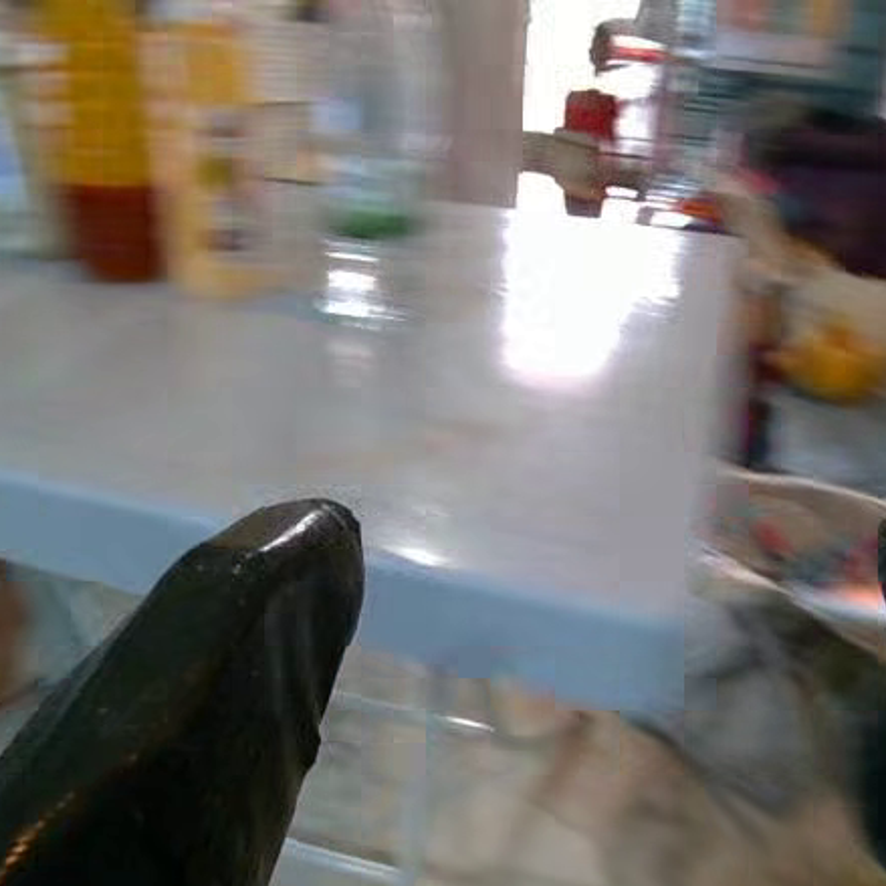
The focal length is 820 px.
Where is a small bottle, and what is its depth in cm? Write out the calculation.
Position in the image: (378, 109)
Edge pixels: (321, 164), (432, 164)
Span in pixels = 432 - 321 = 111 px
True span ≈ 6.2 cm
Distance = focal length * true span / span in pixels = 820 * 6.2 / 111 = 45.8 cm
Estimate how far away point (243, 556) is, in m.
0.076
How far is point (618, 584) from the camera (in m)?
0.266
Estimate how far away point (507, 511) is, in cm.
30.7
